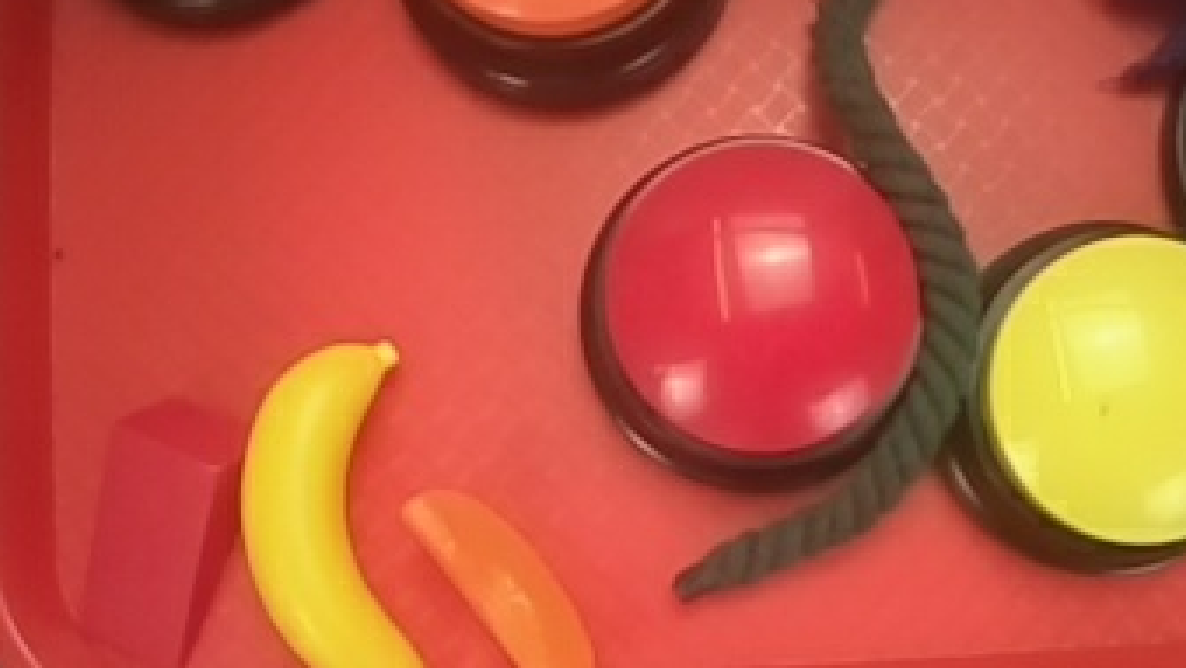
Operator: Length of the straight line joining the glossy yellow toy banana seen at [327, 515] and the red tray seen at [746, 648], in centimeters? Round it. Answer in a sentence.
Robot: The straight-line distance between the glossy yellow toy banana seen at [327, 515] and the red tray seen at [746, 648] is 11 centimeters.
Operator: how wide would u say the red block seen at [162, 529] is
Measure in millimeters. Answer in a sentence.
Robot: To grasp the red block seen at [162, 529], the gripper must open about 34 millimeters.
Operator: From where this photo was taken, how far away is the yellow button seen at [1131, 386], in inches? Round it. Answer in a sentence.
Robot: From where the picture was taken, the yellow button seen at [1131, 386] is about 10 inches away.
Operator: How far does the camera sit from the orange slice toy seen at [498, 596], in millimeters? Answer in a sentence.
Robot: The orange slice toy seen at [498, 596] sits 270 millimeters from the camera.
